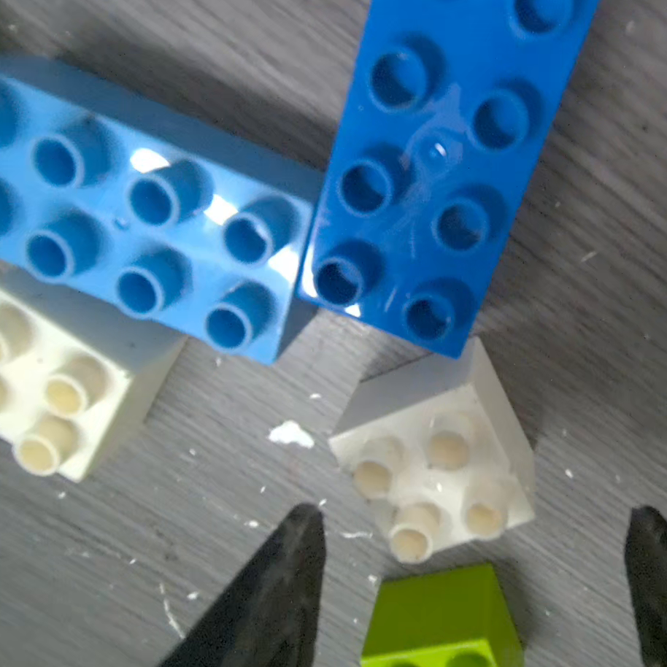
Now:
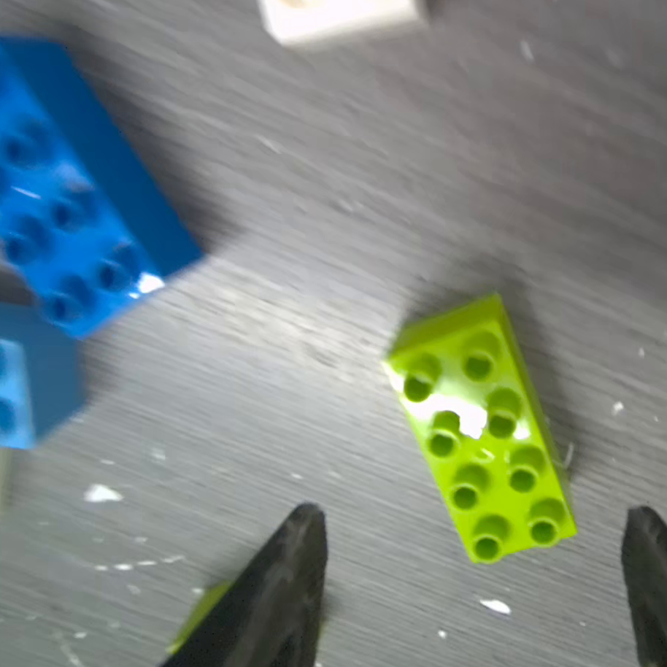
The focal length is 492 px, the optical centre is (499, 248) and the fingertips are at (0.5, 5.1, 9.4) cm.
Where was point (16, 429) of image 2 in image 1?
[263, 333]
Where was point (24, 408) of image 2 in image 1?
[282, 305]
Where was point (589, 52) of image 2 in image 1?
out of view
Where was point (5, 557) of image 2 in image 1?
[125, 482]
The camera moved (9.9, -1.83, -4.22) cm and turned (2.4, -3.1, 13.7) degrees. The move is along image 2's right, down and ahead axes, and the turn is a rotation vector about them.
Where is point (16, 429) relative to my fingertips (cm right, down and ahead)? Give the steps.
In image 1: (263, 333)
Lens distortion: small
Corrected for the turn = (263, 333) rotated by (-2.4, 3.1, -13.7) degrees = (321, 402)
Parallax in x = 321 − 16 = 305 px
Pixels from centre = 321 − 499 = -178 px
Depth = (focal length × move right − pixels from centre × move ahead) / parallax = (492 × 9.9 − (-178) × (-4.22)) / 305 = (4870.8 − 751.16) / 305 = 4119.64 / 305 = 13.5 cm
Right of the camera ≈ -13.3 cm
Down from the camera ≈ 4.7 cm
Offset = (right, down, depth) − fingertips = (-13.3, 4.7, 13.5) − (0.5, 5.1, 9.4) = (-13.8, -0.4, 4.1) cm
Between the fingers? no
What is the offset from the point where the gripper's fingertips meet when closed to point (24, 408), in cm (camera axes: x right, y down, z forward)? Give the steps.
In image 1: (282, 305)
Lens distortion: small
Corrected for the turn = (282, 305) rotated by (-2.4, 3.1, -13.7) degrees = (333, 370)
Parallax in x = 333 − 24 = 309 px
Pixels from centre = 333 − 499 = -166 px
Depth = (focal length × move right − pixels from centre × move ahead) / parallax = (492 × 9.9 − (-166) × (-4.22)) / 309 = (4870.8 − 700.52) / 309 = 4170.28 / 309 = 13.5 cm
Right of the camera ≈ -13.1 cm
Down from the camera ≈ 4.1 cm
Offset = (right, down, depth) − fingertips = (-13.1, 4.1, 13.5) − (0.5, 5.1, 9.4) = (-13.6, -1.0, 4.1) cm
Between the fingers? no
